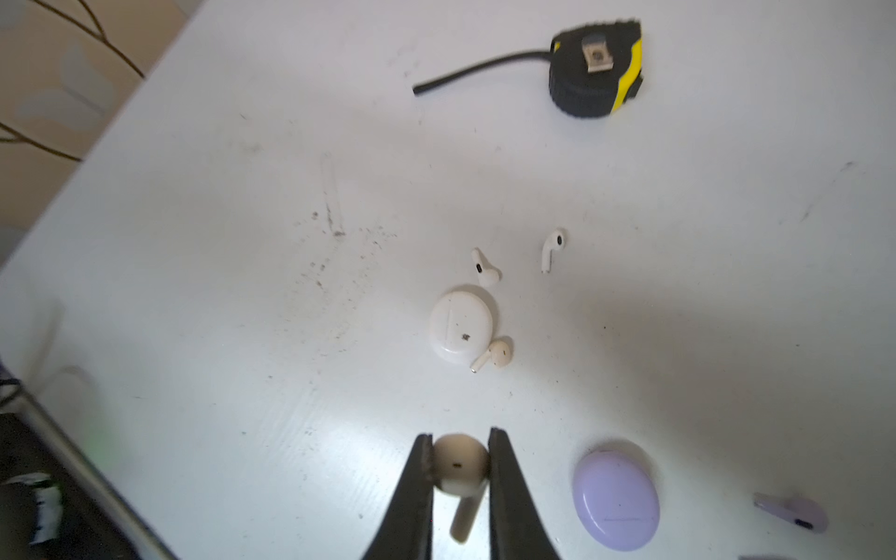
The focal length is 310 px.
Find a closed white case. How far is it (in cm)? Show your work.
Pixel: (460, 323)
Opposite edges: (430, 317), (493, 336)
Span in pixels = √((493 - 430)² + (336 - 317)²) = 66 px
Real span ≈ 4.8 cm
Distance from the camera = focal length × real span / span in pixels = 310 × 4.8 / 66 = 22.5 cm
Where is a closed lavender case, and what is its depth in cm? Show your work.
Pixel: (616, 494)
Opposite edges: (577, 512), (654, 487)
Span in pixels = √((654 - 577)² + (512 - 487)²) = 81 px
Real span ≈ 4.8 cm
Distance from the camera = focal length × real span / span in pixels = 310 × 4.8 / 81 = 18.4 cm
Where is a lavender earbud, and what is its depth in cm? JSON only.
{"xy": [789, 515], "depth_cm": 18.1}
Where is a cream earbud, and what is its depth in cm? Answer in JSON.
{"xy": [460, 468], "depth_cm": 9.1}
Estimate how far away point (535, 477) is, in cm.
21.4
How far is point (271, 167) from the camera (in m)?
0.317
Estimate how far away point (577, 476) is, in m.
0.201
